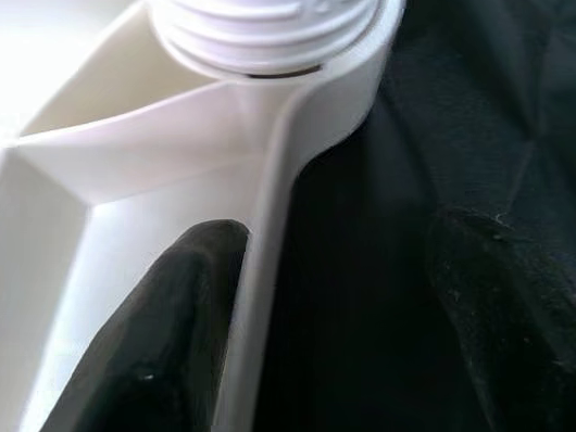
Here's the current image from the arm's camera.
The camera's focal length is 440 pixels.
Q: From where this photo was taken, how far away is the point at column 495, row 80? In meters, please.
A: roughly 0.123 m
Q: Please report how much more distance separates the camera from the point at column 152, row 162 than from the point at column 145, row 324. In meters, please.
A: roughly 0.052 m
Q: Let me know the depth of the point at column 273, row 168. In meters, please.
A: roughly 0.099 m
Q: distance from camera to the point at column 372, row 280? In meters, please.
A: roughly 0.107 m
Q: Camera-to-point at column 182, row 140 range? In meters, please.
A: roughly 0.109 m
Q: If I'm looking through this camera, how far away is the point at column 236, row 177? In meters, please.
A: roughly 0.119 m
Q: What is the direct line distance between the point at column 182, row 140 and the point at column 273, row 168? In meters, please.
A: roughly 0.026 m
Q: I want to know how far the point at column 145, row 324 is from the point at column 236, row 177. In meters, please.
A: roughly 0.062 m
